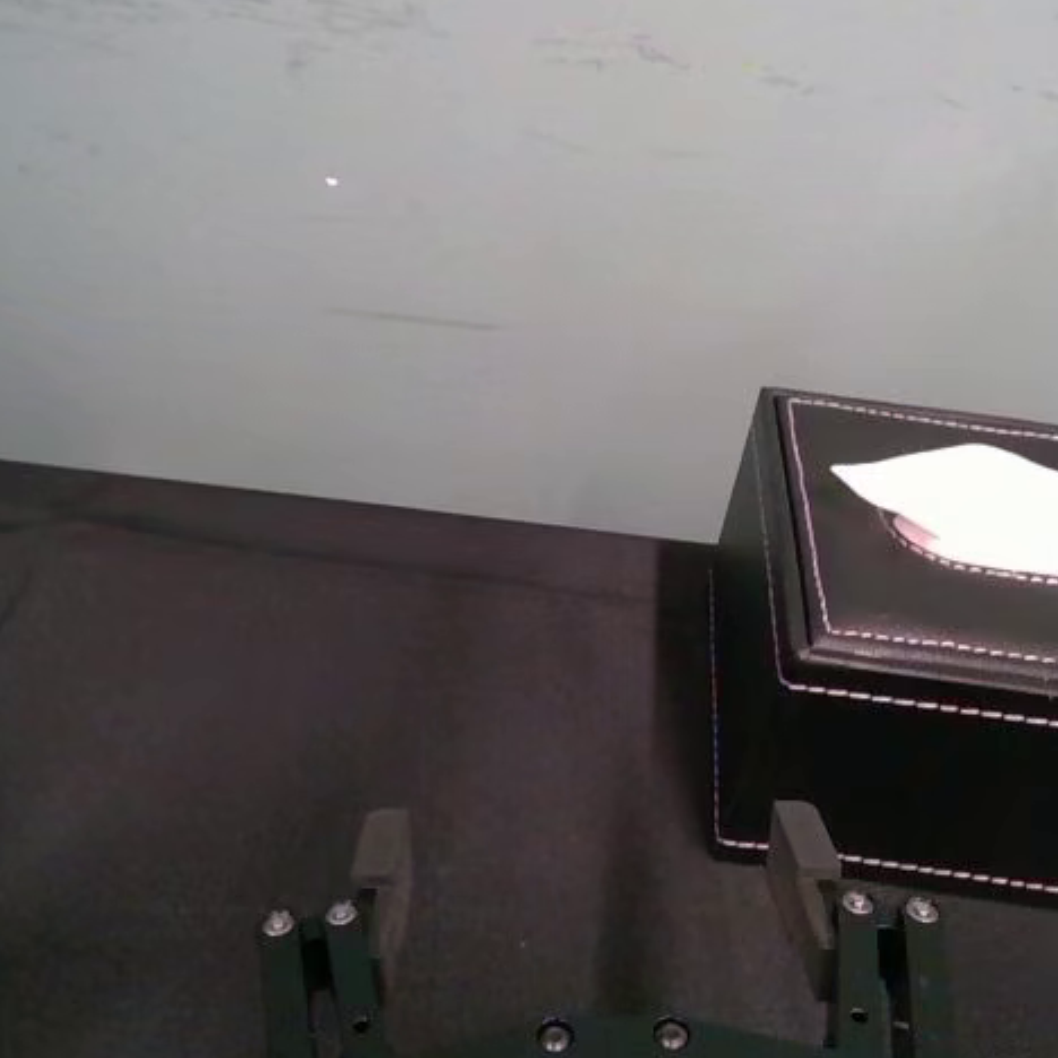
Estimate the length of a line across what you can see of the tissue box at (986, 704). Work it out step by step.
Actual size ≈ 15.2 cm
Opposite edges: (960, 890), (1026, 422)
Size in the image = sqrt((1026 - 960)^2 + (890 - 422)^2) = 473 px
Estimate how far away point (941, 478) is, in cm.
26.0
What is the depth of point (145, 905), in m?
0.251
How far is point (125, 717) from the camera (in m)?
0.299
